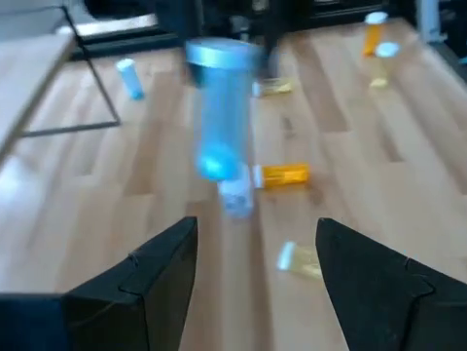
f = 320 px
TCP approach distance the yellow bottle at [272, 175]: 25.1 centimeters.
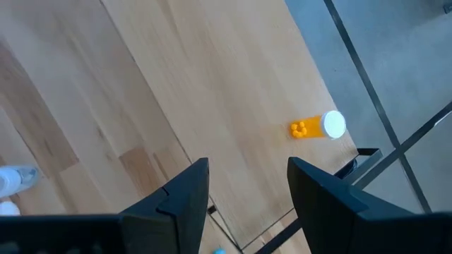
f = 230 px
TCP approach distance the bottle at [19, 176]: 12.7 centimeters.
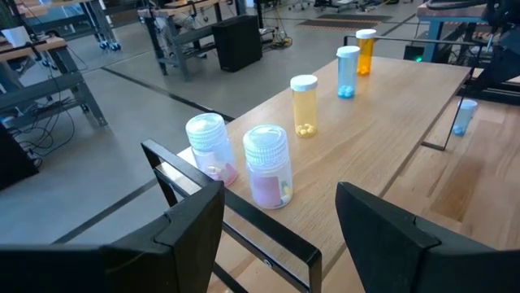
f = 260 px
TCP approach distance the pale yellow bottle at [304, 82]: 17.0 centimeters.
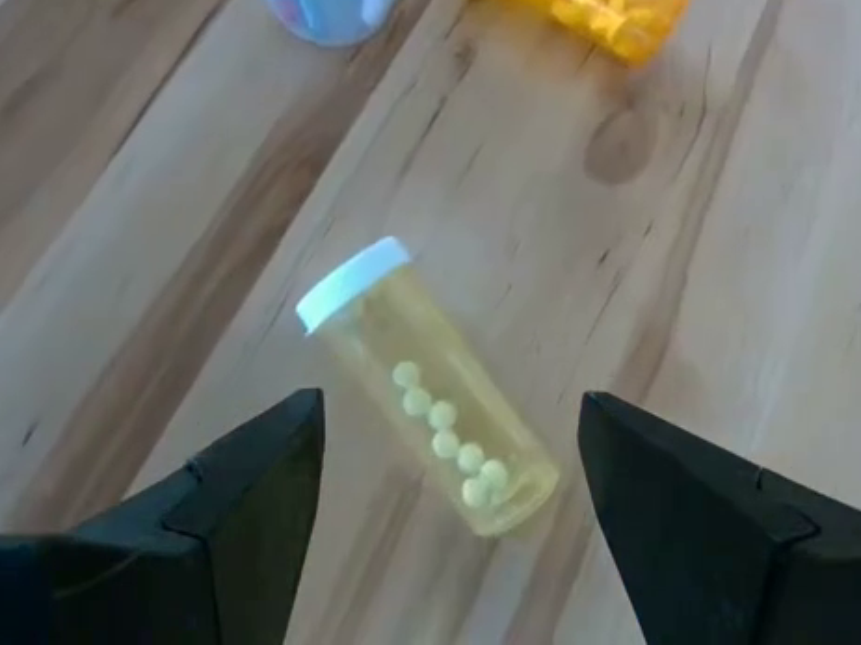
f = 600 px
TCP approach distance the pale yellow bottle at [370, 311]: 2.7 centimeters.
